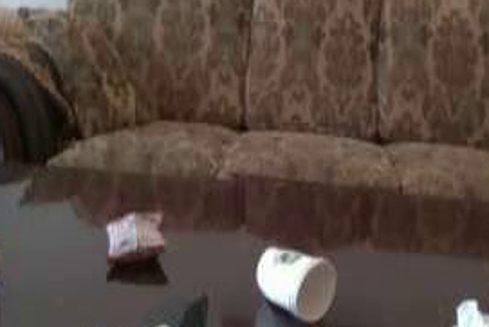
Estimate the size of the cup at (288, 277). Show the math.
Real span ≈ 11.8 cm
Edges: (258, 262), (333, 300)
Span in pixels = √((333 − 258)² + (300 − 262)²) = 84 px
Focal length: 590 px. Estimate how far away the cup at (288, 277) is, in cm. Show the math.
Depth = focal length × real span / span in pixels = 590 × 11.8 / 84 = 82.9 cm
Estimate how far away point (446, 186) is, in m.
1.831
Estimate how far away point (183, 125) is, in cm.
225.4
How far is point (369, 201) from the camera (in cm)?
137.2
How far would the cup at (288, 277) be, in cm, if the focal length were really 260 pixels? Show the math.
Depth = focal length × real span / span in pixels = 260 × 11.8 / 84 = 36.5 cm
